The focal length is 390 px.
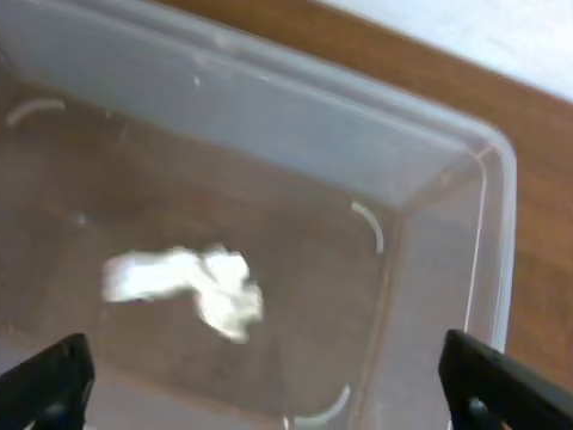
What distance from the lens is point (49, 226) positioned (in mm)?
241

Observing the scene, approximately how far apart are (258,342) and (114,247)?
110 millimetres

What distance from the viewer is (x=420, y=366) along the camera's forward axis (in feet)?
0.825

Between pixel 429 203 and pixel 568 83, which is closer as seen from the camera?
pixel 429 203

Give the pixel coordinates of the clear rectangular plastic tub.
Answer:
(430, 233)

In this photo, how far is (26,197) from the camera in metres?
0.244

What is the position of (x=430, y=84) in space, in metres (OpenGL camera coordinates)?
(0.119, 0.108, -0.325)

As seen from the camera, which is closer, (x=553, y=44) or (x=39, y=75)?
(x=39, y=75)

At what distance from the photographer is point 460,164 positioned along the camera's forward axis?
20.9cm

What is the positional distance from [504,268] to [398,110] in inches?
3.47

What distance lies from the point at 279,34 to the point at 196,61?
13.7 cm

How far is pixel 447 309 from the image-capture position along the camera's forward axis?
191 millimetres

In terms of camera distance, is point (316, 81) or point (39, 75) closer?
point (316, 81)

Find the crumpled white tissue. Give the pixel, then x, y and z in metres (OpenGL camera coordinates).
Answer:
[185, 287], at (-0.064, -0.046, -0.244)

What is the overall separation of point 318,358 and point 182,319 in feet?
0.290

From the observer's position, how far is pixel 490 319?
0.540 ft

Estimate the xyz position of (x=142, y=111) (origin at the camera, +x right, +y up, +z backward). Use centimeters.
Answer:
(-10.0, 7.2, -26.6)

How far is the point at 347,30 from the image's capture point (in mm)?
330

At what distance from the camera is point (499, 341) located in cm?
16.0
